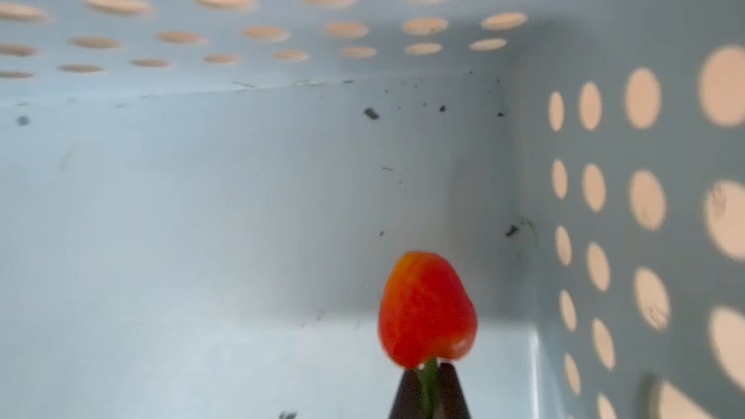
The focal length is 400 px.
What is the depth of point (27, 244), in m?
0.111
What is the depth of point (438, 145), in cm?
11.7
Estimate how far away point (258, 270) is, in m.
0.115
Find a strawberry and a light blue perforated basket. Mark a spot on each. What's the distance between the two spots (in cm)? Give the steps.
Strawberry: at (430, 338), depth ≈ 9.4 cm
Light blue perforated basket: at (70, 205), depth ≈ 11.1 cm
Offset in the image plane ≈ 10.2 cm
Depth offset = 11.1 - 9.4 = 1.7 cm
Total distance = √(offset in the image plane² + depth offset²) = √(10.2² + 1.7²) = 10.3 cm
